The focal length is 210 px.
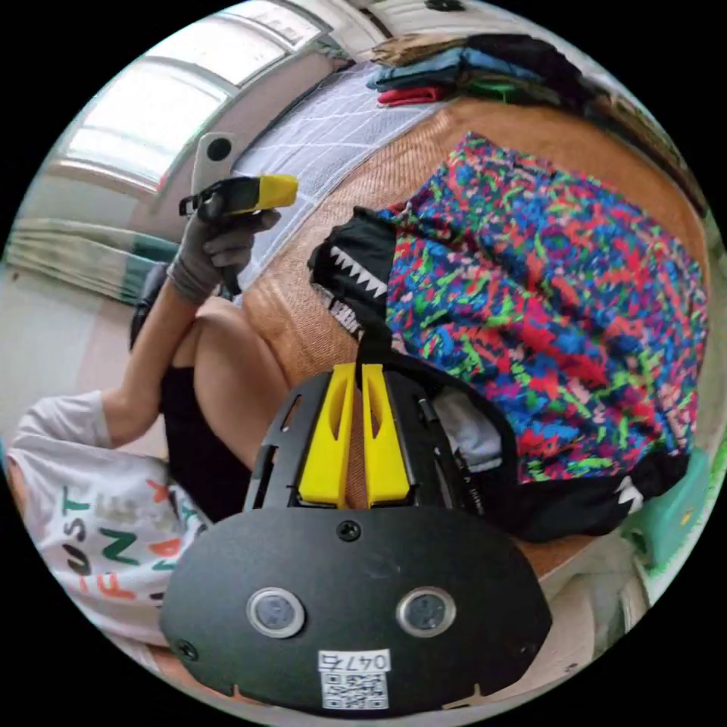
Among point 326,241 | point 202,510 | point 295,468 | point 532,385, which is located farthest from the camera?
point 326,241

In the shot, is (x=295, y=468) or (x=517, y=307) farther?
(x=517, y=307)

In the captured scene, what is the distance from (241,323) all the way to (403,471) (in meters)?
0.431

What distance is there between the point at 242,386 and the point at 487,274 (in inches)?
14.89

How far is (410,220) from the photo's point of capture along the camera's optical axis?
0.906 feet

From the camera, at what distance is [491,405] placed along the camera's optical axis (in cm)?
19.8

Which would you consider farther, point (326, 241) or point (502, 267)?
point (326, 241)

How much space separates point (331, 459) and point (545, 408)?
0.217m

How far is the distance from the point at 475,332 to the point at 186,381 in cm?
43.4

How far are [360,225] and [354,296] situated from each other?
152 mm

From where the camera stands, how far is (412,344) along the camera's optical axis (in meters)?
0.264

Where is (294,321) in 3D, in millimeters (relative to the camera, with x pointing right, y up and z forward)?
(-138, 92, 397)

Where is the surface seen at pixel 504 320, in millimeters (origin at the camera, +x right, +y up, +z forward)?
(149, 51, 197)

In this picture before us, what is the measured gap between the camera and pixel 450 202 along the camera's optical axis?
0.255m

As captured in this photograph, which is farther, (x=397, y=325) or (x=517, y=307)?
(x=397, y=325)

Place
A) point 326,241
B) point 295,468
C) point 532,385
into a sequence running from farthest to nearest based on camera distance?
1. point 326,241
2. point 532,385
3. point 295,468

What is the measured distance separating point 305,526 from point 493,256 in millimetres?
305

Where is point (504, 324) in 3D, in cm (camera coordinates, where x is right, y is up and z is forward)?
(14.9, 4.7, 19.7)

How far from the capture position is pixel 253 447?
10.78 inches

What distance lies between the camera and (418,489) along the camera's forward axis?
0.198 ft

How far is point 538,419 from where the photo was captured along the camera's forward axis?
170 mm

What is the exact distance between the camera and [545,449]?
16.0 cm

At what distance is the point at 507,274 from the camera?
210 mm
